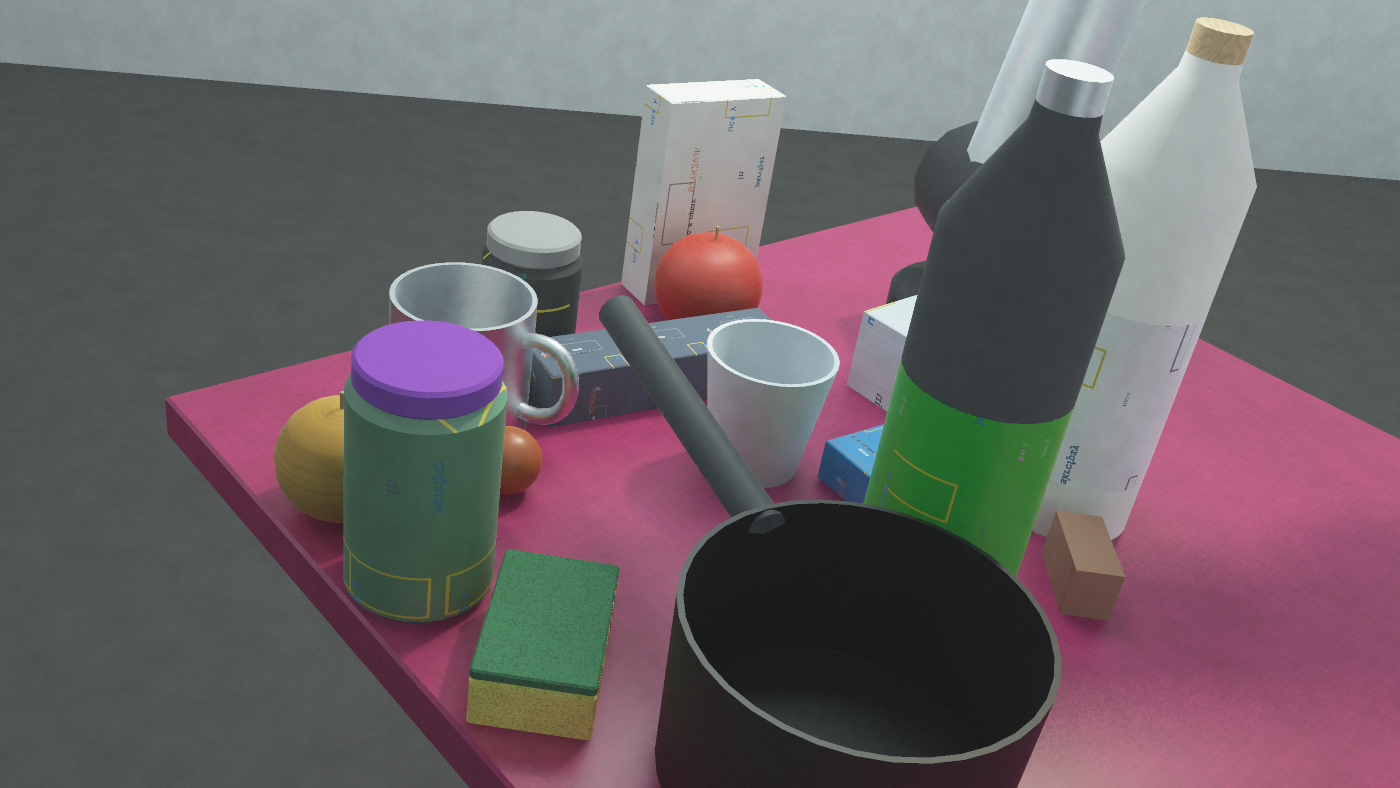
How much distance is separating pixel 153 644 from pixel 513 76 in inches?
76.50

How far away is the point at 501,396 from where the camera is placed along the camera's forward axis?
633 mm

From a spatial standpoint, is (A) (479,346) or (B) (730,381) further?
(B) (730,381)

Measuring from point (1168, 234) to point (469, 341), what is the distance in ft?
1.23

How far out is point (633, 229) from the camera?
992mm

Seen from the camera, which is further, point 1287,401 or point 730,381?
point 1287,401

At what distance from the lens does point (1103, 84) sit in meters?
0.56

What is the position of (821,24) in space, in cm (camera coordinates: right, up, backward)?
(29.4, 89.4, -317.1)

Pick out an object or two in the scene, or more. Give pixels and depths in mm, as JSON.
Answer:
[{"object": "sponge", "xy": [543, 645], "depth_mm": 615}, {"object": "jar", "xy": [422, 469], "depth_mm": 611}]

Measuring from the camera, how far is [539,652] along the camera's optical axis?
2.004 ft

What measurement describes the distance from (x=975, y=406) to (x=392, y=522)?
28.2 centimetres

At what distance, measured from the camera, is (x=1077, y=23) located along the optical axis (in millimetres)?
879

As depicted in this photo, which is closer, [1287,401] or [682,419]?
[682,419]

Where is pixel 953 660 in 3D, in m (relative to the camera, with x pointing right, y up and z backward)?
(0.127, -0.133, -0.654)

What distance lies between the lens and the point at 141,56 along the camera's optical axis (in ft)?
9.72

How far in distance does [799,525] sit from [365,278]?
1.80 meters

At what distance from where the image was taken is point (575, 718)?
1.989 feet

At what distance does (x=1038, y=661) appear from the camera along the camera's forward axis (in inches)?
23.19
